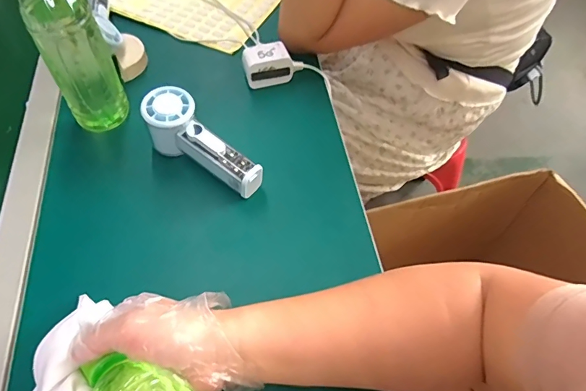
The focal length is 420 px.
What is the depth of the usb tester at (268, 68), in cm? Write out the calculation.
Edges: (244, 70), (292, 60)
Physical size ~ 6.5 cm
Size in the image = sqrt((292 - 244)**2 + (70 - 60)**2) = 49 px
Distance = focal length * physical size / size in the image = 420 * 6.5 / 49 = 55.7 cm
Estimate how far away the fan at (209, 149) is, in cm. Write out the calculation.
Edges: (145, 95), (248, 198)
Physical size ~ 16.5 cm
Size in the image = sqrt((248 - 145)**2 + (198 - 95)**2) = 146 px
Distance = focal length * physical size / size in the image = 420 * 16.5 / 146 = 47.5 cm
